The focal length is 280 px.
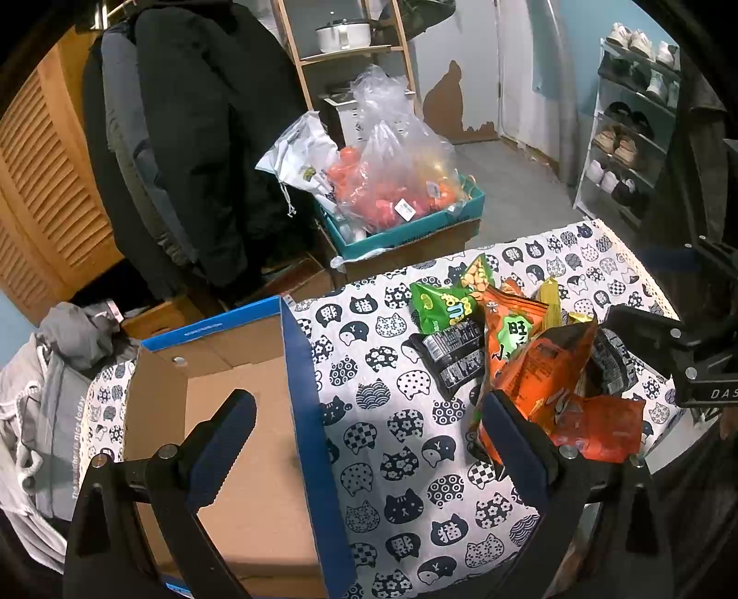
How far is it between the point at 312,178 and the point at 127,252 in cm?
46.8

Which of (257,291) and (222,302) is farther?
(222,302)

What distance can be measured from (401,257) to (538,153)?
1539 mm

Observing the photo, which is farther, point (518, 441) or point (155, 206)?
point (155, 206)

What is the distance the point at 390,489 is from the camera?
0.818 ft

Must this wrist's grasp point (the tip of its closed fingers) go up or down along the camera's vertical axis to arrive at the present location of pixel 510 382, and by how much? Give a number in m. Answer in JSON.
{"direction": "down", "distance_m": 0.028}

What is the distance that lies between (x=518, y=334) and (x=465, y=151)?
163.1 centimetres

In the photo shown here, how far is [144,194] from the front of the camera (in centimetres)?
39.2

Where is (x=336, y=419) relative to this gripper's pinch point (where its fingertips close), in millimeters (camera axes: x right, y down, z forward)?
(-36, 94, 183)

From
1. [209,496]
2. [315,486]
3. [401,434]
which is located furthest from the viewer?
[401,434]

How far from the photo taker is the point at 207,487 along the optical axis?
0.06m

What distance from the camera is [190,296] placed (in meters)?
0.73

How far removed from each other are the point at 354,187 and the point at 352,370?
0.30m

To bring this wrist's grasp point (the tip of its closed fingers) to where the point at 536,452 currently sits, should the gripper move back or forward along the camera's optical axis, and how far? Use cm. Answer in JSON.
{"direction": "back", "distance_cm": 6.7}

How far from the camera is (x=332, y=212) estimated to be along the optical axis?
576mm

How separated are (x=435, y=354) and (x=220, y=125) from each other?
532mm

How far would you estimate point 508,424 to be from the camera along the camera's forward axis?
0.08 metres

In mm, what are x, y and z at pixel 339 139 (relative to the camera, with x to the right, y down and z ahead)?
(-76, -461, 662)

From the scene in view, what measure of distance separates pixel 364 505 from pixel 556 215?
1337 millimetres

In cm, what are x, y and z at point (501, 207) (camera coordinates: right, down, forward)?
(60.0, -46.1, 110.5)

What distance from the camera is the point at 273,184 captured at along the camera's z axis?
564mm

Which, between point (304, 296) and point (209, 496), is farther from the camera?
point (304, 296)

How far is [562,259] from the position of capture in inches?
16.09

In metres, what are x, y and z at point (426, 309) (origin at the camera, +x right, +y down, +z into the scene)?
(0.075, -0.001, 0.356)

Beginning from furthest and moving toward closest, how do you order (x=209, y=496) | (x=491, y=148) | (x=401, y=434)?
(x=491, y=148)
(x=401, y=434)
(x=209, y=496)

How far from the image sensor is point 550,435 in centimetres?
21.2

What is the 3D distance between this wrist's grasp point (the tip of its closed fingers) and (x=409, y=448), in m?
0.19
